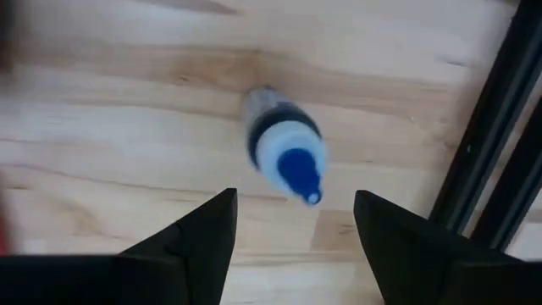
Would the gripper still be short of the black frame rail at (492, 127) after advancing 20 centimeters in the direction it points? no
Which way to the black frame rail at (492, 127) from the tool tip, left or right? right
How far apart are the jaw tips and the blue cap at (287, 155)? around 1.8 centimeters
